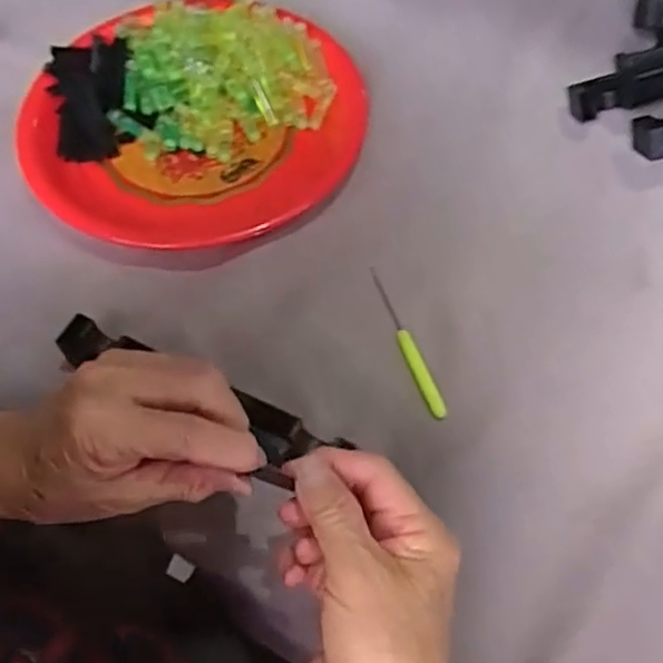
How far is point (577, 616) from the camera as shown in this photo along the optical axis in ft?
1.310

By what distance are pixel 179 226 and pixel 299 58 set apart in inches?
7.19

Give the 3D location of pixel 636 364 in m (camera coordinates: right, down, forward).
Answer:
(0.194, 0.021, 0.472)

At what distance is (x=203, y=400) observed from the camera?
317 mm

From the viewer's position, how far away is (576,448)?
448 mm

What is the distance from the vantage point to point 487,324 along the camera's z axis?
1.600 ft

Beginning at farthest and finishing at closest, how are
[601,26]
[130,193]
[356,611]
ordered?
[601,26]
[130,193]
[356,611]

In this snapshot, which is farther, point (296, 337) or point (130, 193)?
point (130, 193)

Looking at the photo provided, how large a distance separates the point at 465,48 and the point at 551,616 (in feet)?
1.514

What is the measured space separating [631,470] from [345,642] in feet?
0.760

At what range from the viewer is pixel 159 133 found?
561 mm

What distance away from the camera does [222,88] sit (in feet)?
1.882

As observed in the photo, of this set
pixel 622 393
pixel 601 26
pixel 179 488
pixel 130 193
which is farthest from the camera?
pixel 601 26

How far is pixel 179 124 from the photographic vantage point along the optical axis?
56.6 cm

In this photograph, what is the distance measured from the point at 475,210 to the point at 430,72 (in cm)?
15.4

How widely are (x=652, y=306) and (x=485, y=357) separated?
0.395ft

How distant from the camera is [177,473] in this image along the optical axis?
32.0 cm

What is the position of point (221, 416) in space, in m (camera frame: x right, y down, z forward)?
(-0.048, 0.037, 0.321)

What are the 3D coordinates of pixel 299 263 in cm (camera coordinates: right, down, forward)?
(-2.2, -4.7, 50.9)

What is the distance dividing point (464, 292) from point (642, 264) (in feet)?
0.414

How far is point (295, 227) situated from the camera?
52.1cm

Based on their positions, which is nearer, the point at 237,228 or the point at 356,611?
the point at 356,611

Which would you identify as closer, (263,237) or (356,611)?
(356,611)
